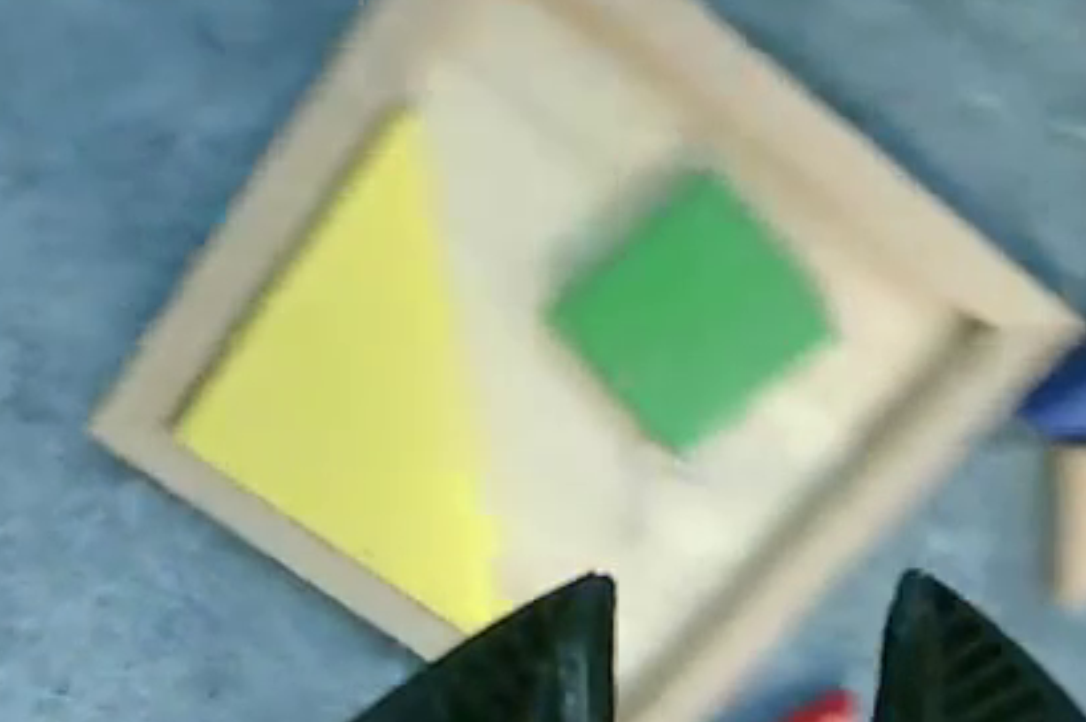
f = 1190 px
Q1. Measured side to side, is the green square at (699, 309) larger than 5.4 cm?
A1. no

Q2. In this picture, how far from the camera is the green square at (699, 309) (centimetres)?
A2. 19.5 cm

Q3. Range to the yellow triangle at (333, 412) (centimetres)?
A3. 20.5 cm

